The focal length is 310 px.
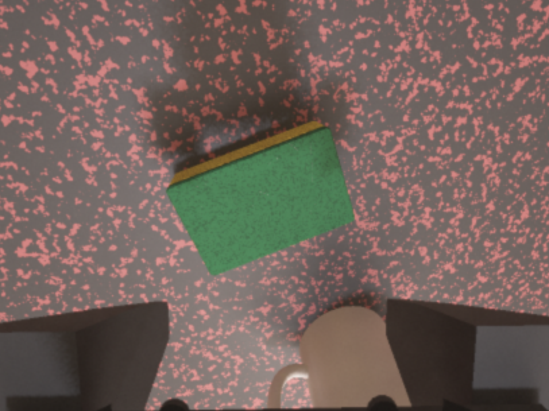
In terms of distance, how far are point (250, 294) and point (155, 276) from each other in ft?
0.25

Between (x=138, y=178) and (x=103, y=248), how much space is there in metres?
0.06

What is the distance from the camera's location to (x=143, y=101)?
189mm

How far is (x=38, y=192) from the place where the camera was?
0.20 meters

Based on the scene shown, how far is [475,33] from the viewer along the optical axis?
20.0cm

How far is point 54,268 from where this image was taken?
8.77 inches

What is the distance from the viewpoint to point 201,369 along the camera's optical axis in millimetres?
279

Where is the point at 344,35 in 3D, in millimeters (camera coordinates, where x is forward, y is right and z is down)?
(190, 44, -108)

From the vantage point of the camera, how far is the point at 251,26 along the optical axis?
0.18 m

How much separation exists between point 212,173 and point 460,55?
18.7cm

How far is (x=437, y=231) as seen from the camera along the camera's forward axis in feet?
0.85

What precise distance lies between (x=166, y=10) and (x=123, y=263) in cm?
17.1

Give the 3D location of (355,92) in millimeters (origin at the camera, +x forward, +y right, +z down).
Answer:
(204, 55, -77)

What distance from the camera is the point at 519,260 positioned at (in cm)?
28.5
